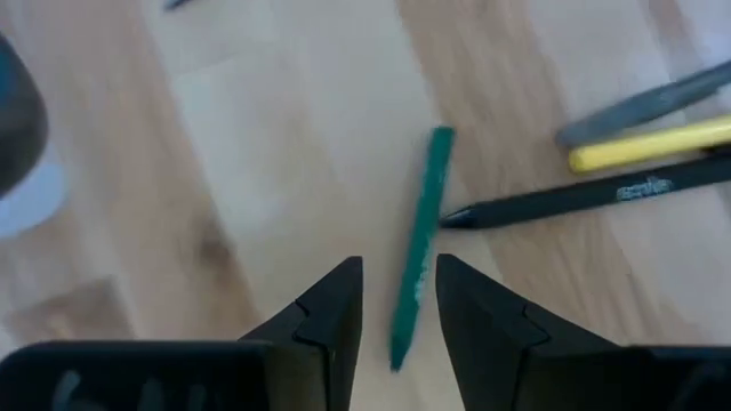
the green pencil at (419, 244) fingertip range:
0.025 m
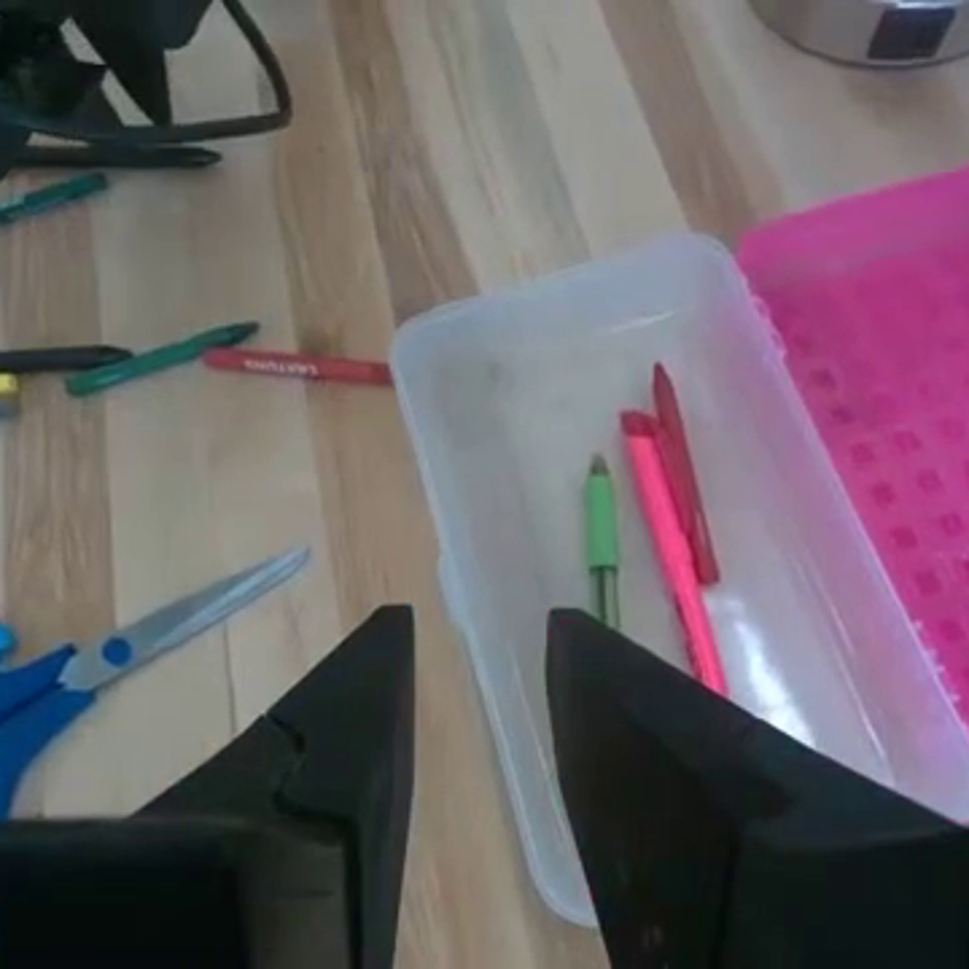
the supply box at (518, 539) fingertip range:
0.221 m
